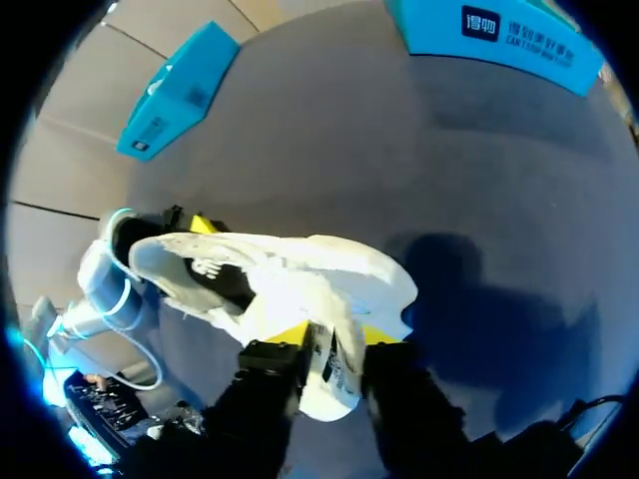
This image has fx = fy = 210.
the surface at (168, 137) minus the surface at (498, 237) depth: 203 mm.
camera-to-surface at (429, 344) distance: 163 mm.
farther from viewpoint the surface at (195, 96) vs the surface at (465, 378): The surface at (195, 96).
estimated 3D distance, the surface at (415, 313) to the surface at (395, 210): 96 mm.
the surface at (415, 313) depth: 171 mm.
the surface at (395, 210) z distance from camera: 185 mm.
